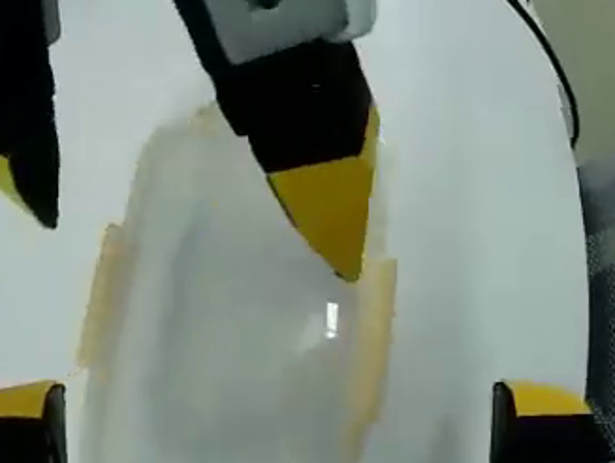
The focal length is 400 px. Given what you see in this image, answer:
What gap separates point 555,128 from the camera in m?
0.239

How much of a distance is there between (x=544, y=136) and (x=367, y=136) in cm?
23.1

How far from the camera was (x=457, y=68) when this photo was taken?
10.25 inches

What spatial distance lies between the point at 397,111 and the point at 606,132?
1322mm

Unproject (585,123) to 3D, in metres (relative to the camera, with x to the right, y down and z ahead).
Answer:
(0.973, -0.353, 1.099)

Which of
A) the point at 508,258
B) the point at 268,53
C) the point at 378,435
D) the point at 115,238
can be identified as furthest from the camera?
the point at 115,238

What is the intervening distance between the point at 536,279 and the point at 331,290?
12.3cm

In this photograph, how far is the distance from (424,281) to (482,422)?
0.289 feet

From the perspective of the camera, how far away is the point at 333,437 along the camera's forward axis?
7.48 inches

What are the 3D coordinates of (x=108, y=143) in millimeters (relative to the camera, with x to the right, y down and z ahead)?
(-147, -62, 262)

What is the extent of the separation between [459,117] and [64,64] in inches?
13.57

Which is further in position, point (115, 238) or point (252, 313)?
point (115, 238)

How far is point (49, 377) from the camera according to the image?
208mm

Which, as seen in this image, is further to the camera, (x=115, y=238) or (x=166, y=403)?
(x=115, y=238)

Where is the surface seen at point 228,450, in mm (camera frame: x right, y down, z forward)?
(-42, 120, 191)

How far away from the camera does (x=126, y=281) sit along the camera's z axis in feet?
0.745

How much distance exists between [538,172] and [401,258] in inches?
4.47

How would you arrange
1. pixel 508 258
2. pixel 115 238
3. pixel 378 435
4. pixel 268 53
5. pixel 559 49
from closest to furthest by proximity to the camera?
pixel 268 53, pixel 378 435, pixel 508 258, pixel 115 238, pixel 559 49

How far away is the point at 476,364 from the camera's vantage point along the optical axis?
0.196m

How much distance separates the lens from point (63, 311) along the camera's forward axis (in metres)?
0.223

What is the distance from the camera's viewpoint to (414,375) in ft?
0.648

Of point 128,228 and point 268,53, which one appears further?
point 128,228

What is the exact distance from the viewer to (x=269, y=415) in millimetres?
197
